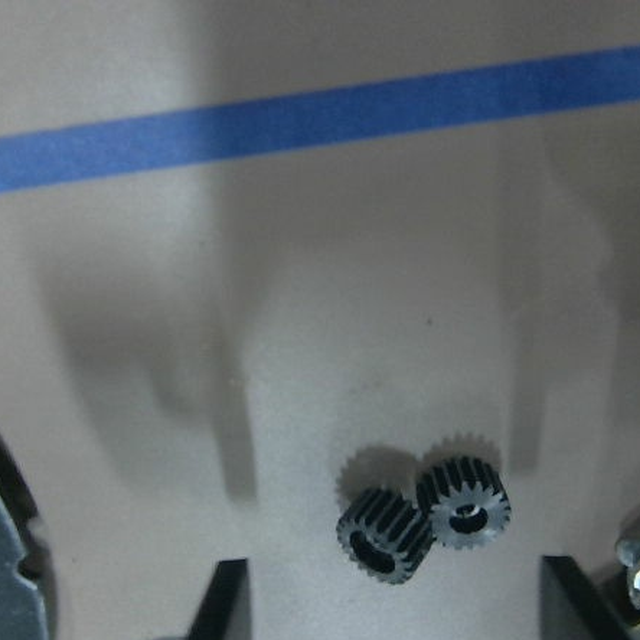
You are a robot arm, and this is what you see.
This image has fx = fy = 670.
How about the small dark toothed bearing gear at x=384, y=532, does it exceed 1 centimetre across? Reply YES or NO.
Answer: YES
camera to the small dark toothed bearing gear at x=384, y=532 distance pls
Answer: around 15.8 centimetres
